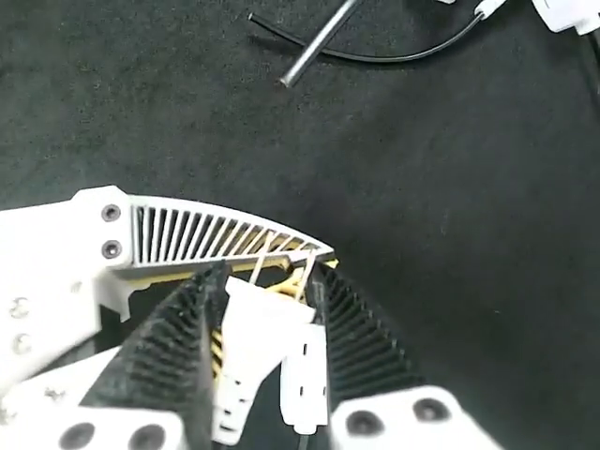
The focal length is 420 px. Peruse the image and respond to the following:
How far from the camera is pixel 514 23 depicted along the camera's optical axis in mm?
224

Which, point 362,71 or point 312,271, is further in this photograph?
point 362,71

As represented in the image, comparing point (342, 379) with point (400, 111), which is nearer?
point (342, 379)

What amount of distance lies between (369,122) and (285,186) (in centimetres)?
5.5

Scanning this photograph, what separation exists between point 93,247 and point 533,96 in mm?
225

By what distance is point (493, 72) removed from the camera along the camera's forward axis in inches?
8.83

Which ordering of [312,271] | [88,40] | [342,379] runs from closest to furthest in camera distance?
[342,379], [312,271], [88,40]

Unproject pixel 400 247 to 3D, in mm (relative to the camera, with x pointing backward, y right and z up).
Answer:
(-233, 58, -16)

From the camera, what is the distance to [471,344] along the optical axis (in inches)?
9.50

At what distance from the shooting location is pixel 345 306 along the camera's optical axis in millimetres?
112

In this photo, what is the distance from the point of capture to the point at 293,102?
0.219 metres

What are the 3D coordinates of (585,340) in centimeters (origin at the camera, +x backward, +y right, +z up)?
(-24.1, 16.4, -6.9)

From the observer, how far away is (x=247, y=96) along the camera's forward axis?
21.8 cm

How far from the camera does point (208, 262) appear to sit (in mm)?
125

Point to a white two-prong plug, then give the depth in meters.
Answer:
[254, 348], 0.113 meters

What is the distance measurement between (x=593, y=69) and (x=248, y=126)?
18.8cm

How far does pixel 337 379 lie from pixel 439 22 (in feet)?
0.654

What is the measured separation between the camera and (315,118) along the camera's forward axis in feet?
0.726
